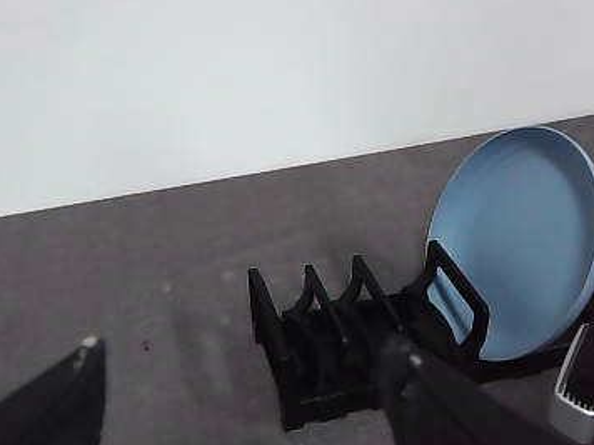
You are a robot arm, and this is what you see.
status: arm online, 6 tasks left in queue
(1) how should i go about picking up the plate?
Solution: grip it gently by the rim and lift it straight up out of the rack slot.
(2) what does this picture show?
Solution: a light blue plate standing in a black rack on a dark grey surface, with a pale wall behind and blurry gripper fingers at the bottom.
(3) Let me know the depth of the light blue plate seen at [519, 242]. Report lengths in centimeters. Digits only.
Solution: 66.5
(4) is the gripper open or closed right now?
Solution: it's open
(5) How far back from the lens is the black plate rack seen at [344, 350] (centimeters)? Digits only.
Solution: 66.2
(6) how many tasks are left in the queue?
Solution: there are 6 tasks left in the queue.
